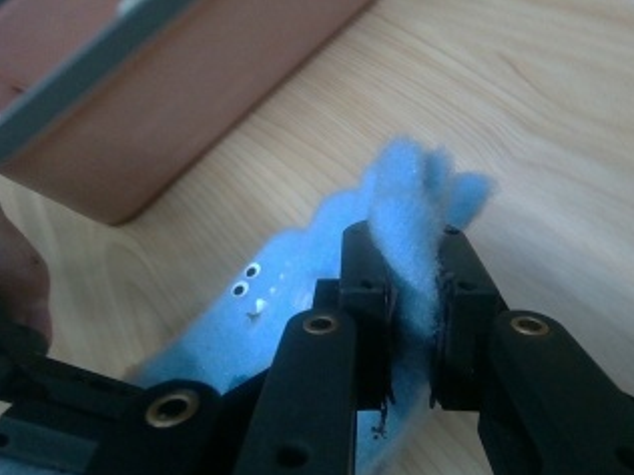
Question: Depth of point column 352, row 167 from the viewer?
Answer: 22.3 centimeters

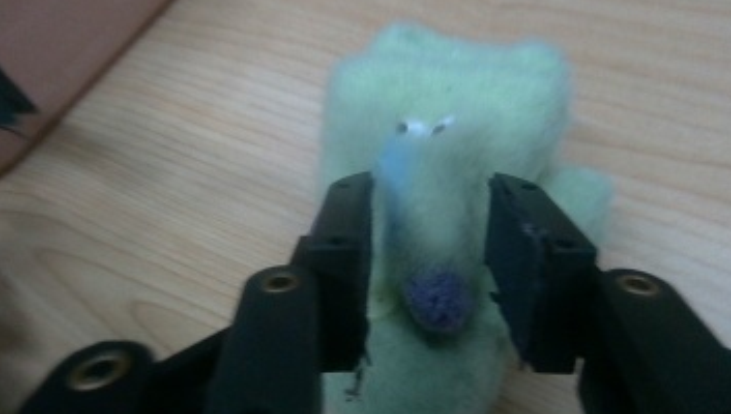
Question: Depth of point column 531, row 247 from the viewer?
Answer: 7.3 centimeters

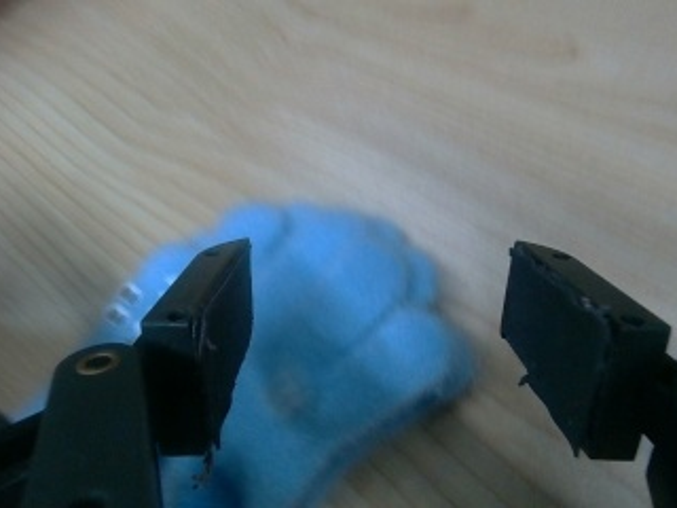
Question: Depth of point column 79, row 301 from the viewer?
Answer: 14.8 centimeters

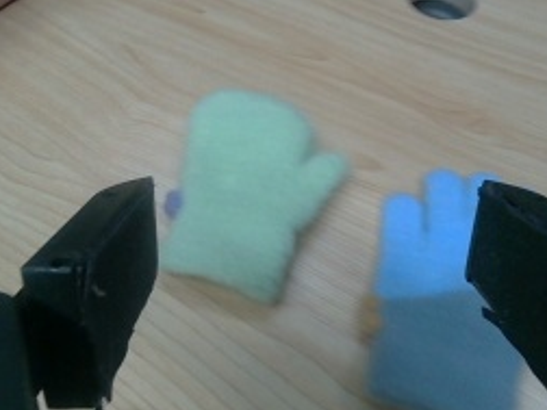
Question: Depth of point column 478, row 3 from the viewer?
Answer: 34.0 centimeters

